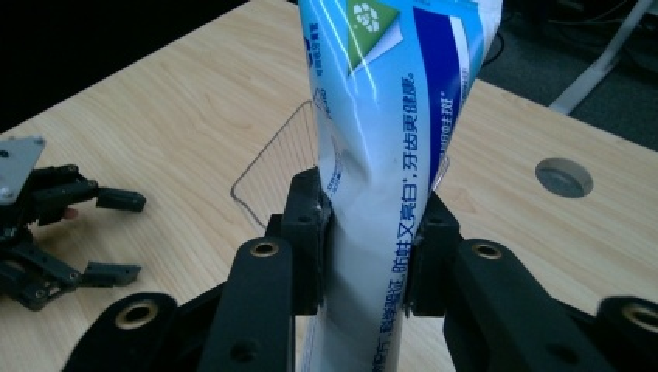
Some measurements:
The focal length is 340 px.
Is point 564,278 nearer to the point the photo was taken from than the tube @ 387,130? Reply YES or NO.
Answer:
NO
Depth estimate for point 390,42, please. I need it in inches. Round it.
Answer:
3 in
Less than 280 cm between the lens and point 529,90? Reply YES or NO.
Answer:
YES
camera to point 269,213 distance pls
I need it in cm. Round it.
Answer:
26 cm
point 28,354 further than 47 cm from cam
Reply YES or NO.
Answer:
NO
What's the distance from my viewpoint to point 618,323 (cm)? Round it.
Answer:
6 cm
